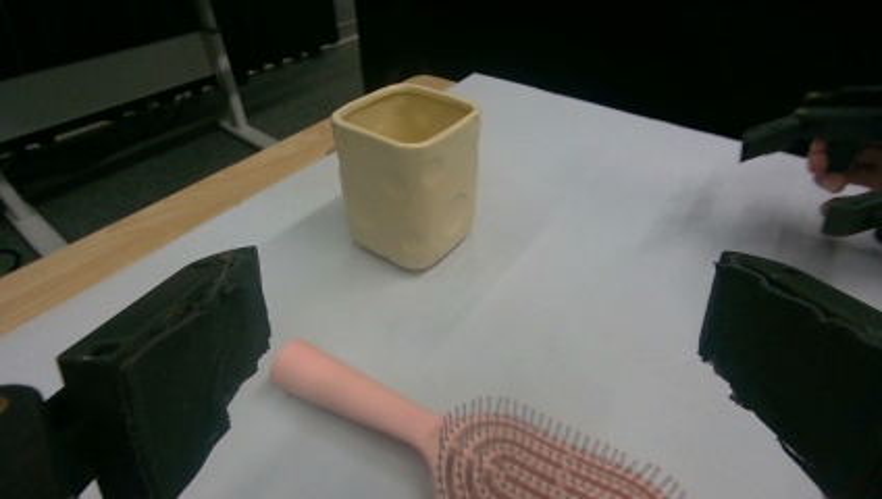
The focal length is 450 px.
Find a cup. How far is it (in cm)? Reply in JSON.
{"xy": [408, 173], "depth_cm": 28.1}
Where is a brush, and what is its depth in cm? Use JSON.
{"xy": [458, 431], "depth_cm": 23.1}
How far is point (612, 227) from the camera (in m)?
0.39
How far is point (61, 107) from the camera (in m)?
1.34
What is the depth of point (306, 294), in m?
0.33
